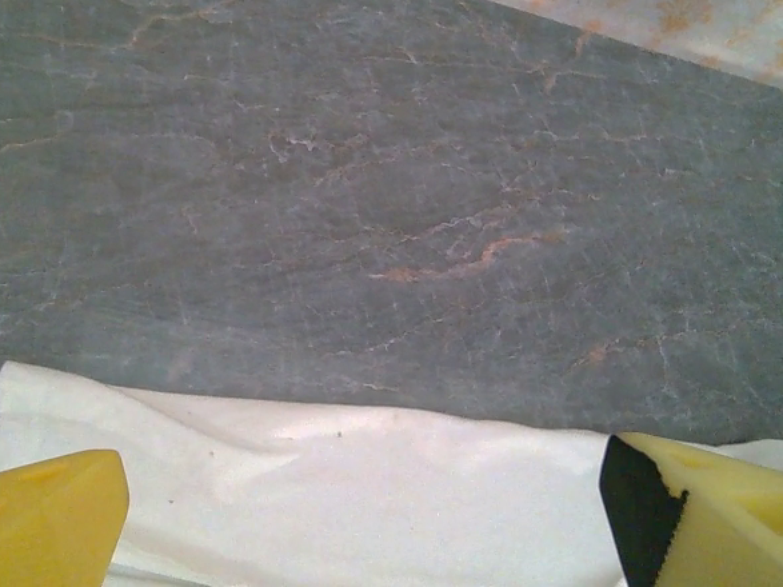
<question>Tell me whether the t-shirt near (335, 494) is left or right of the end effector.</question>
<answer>left</answer>
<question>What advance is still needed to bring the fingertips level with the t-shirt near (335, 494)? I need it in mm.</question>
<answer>159 millimetres</answer>
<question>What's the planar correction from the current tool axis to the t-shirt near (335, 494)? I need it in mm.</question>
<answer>16 millimetres to the left, 193 millimetres down</answer>
